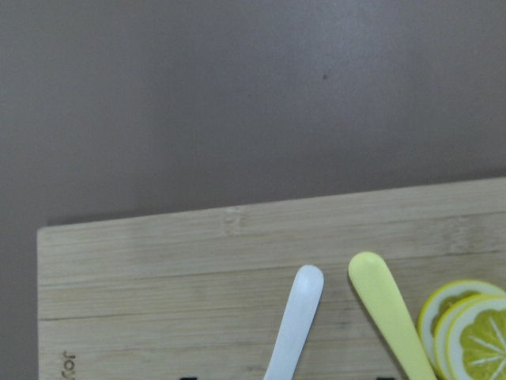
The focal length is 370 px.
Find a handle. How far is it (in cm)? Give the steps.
Location: (371, 277)
Endpoints: (377, 326), (408, 311)
Apparent size = √((408 - 377)² + (326 - 311)²) = 34 px
Physical size ≈ 1.9 cm
Distance = focal length × physical size / apparent size = 370 × 1.9 / 34 = 20.7 cm
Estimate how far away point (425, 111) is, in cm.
24.3
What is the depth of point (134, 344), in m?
0.24
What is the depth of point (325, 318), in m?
0.22
